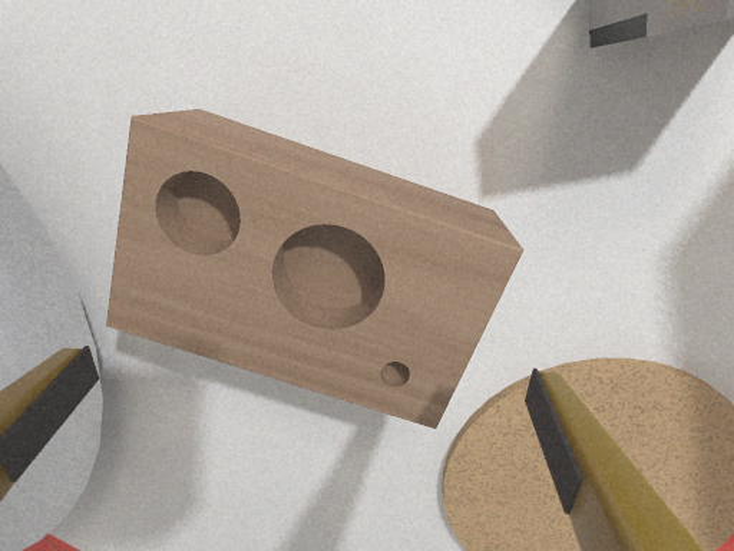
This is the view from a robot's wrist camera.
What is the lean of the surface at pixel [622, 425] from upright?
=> Approximately 90°
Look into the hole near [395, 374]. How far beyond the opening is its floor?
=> Approximately 0.2in
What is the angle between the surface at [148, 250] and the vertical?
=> Approximately 90°
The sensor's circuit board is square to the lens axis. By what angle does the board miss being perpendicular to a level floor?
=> Approximately 68°
